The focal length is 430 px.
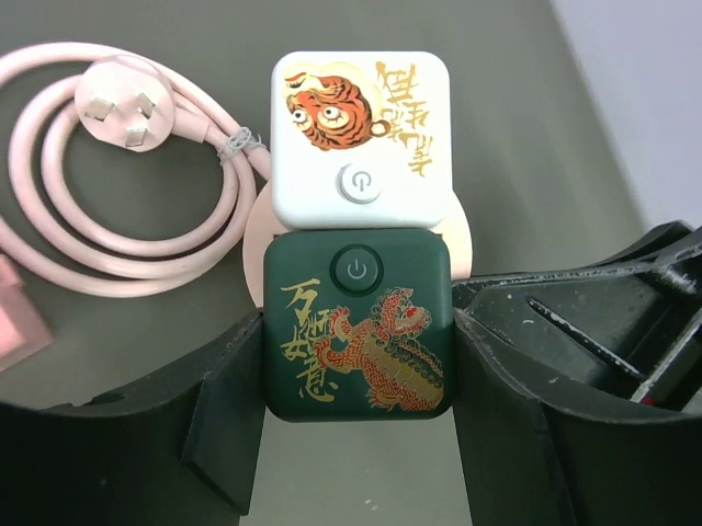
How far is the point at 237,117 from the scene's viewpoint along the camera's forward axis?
221mm

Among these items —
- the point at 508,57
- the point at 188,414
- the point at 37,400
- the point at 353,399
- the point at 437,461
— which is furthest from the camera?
the point at 508,57

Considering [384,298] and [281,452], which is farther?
[281,452]

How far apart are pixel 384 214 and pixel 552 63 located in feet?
1.066

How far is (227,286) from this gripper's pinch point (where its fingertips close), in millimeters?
84

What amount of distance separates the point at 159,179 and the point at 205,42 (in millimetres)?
79

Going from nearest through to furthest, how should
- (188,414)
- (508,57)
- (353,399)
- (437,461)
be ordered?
(188,414) < (353,399) < (437,461) < (508,57)

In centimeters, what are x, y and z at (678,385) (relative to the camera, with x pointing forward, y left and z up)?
(16.2, -12.3, -4.6)

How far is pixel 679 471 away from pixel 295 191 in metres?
0.108

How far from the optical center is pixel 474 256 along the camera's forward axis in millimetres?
284

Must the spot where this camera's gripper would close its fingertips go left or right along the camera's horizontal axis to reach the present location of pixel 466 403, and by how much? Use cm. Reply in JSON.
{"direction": "right", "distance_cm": 3.0}

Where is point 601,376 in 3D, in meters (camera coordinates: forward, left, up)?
(0.170, -0.098, -0.045)

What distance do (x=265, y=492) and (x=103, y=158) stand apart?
16.9 centimetres

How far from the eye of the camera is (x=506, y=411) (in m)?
0.086

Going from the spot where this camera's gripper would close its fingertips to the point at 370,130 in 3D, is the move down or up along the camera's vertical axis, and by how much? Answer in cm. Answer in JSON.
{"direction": "up", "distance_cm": 6.0}

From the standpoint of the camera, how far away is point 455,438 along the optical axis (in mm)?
254

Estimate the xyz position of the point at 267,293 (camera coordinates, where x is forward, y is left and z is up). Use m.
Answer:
(0.128, 0.027, -0.009)

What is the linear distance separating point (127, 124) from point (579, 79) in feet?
1.235

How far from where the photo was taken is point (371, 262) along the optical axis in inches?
4.97

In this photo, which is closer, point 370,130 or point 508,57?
point 370,130

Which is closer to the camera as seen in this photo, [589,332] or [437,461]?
[589,332]

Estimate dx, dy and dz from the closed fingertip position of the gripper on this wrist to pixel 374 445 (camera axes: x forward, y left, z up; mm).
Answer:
(79, -9, -78)

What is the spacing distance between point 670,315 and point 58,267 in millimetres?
244

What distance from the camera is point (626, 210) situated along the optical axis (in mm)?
385

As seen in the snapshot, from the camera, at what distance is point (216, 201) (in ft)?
0.686

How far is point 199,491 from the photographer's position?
82 millimetres

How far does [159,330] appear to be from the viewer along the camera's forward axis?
18.8cm
